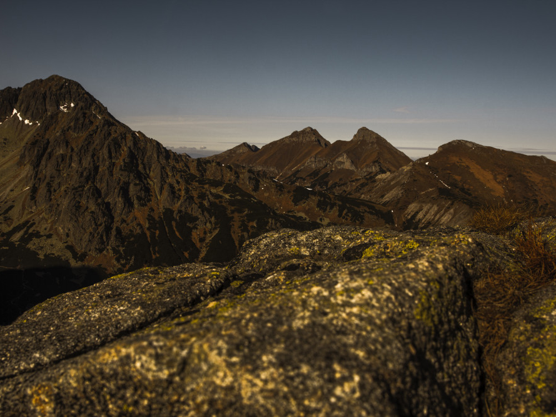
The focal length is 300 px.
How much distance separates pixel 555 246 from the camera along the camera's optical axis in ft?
45.8

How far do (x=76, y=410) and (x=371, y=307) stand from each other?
961 cm

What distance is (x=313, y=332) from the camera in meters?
8.59

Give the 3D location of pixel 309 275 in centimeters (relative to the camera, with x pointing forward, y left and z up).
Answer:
(1378, -148, -314)

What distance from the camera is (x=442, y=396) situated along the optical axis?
8623mm

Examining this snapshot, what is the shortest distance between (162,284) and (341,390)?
11381mm

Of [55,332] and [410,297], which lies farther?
[55,332]

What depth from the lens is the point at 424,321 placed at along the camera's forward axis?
9.41 metres

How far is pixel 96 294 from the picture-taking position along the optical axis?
637 inches

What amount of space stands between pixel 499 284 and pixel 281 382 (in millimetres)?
9621

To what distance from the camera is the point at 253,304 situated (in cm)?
1035

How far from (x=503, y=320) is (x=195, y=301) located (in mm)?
12607

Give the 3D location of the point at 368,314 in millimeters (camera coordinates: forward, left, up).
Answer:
(9000, -2732, -3247)

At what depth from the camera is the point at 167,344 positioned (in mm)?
8671

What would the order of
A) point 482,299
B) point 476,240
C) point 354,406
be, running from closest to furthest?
point 354,406 < point 482,299 < point 476,240

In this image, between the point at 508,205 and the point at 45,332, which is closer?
the point at 45,332

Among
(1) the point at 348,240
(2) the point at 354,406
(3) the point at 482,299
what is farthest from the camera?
(1) the point at 348,240

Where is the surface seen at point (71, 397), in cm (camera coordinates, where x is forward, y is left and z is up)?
(925, 639, -590)

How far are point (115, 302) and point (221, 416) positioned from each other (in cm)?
952

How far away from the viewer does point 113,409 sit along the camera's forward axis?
8.77 metres

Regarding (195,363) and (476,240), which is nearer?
(195,363)

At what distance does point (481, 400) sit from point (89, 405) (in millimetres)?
12318

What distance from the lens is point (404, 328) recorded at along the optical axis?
8.92 meters
